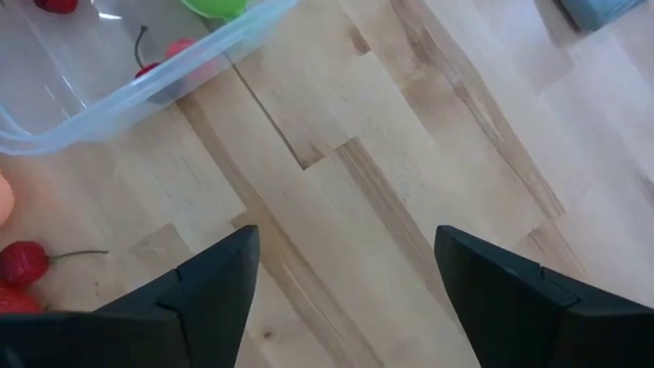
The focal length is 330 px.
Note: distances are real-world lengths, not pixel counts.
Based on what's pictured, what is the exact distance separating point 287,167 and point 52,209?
0.474 ft

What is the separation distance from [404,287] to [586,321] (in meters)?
0.178

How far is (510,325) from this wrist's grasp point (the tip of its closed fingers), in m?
0.049

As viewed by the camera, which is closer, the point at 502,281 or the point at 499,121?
the point at 502,281

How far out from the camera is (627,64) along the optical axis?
0.261 metres

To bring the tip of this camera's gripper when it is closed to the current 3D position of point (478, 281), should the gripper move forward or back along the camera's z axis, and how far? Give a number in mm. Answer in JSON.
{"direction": "back", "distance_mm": 25}

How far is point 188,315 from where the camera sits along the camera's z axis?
5.9 cm

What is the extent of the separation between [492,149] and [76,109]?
0.279 meters

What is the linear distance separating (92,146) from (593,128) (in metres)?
0.354

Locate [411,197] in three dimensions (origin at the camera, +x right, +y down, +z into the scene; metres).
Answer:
(0.059, 0.010, 0.231)

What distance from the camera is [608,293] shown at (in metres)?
0.063

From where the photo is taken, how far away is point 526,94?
248 millimetres

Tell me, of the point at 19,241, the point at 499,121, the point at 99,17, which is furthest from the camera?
the point at 499,121

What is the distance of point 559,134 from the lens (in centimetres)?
24.9

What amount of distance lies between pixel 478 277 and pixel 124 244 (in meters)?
0.203

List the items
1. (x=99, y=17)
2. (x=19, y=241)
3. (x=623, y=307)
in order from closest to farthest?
(x=623, y=307) < (x=19, y=241) < (x=99, y=17)

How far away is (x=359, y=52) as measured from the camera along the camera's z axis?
0.762 feet

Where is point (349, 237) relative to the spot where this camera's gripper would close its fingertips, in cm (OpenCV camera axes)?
(0.6, 1.8, 11.4)

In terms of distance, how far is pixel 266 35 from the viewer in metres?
0.224

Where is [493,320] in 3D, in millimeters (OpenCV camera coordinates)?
(40, 33, 79)

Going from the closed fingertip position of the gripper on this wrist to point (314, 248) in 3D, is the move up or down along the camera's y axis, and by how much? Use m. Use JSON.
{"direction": "down", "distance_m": 0.025}

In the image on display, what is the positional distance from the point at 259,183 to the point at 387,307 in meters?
0.119

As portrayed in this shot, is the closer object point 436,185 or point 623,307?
point 623,307

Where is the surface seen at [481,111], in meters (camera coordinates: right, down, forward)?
(0.114, -0.052, 0.242)

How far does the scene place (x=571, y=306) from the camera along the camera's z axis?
0.194 ft

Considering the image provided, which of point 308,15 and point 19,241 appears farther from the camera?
point 308,15

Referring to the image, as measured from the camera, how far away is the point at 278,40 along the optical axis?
0.739ft
